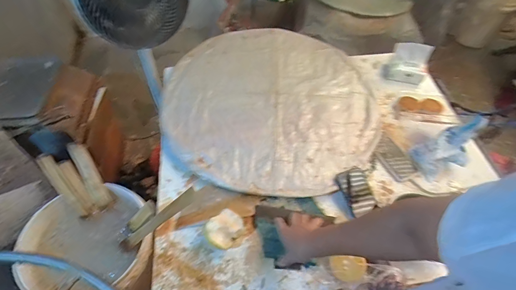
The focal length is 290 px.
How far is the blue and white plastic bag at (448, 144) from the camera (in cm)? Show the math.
Endpoints: (412, 160), (489, 119)
Physical size ≈ 24.2 cm
Apparent size = √((489 - 412)² + (160 - 119)²) = 87 px
Distance from the camera = focal length · physical size / apparent size = 290 · 24.2 / 87 = 80.7 cm
